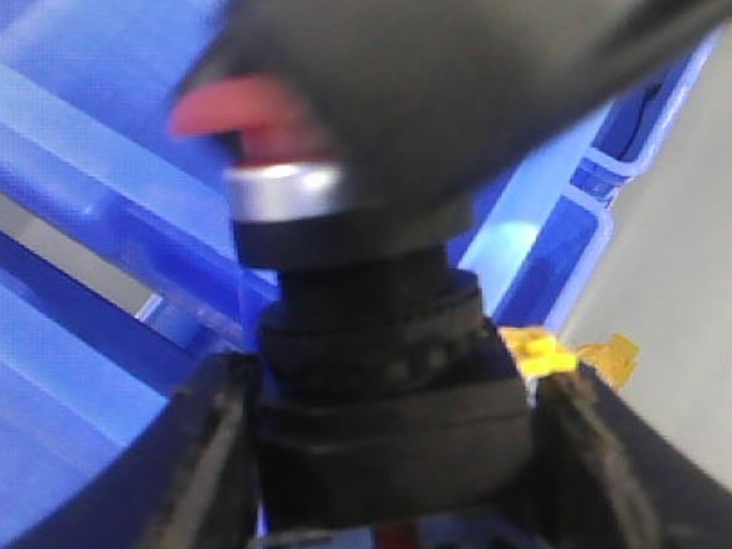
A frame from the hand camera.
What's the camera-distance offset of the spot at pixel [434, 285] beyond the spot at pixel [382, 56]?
1.2 inches
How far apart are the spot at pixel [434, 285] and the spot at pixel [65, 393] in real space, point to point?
5.9 inches
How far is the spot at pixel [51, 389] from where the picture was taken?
9.0 inches
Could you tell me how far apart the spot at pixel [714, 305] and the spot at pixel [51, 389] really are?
45.5 inches
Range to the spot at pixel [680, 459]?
3.5 inches
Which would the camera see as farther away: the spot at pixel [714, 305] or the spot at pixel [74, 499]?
The spot at pixel [714, 305]
